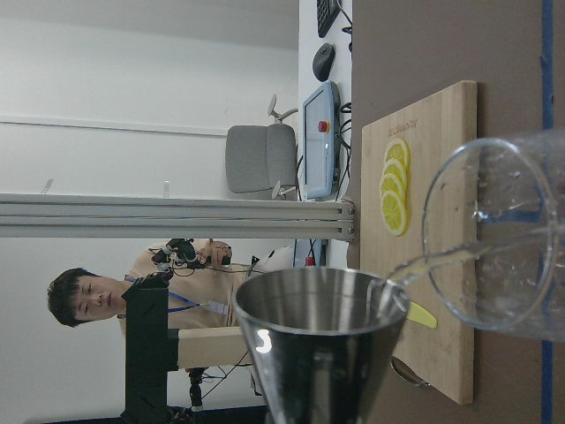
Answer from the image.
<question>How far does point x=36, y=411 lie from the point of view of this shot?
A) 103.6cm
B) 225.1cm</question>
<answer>B) 225.1cm</answer>
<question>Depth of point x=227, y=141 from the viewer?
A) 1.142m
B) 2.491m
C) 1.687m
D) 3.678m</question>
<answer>B) 2.491m</answer>
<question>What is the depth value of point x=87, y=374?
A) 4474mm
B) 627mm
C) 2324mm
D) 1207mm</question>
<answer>C) 2324mm</answer>
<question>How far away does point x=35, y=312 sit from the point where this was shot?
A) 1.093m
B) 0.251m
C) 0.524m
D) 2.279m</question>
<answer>D) 2.279m</answer>
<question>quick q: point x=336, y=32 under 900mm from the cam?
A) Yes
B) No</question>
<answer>B) No</answer>
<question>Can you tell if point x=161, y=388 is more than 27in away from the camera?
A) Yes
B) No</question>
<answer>A) Yes</answer>
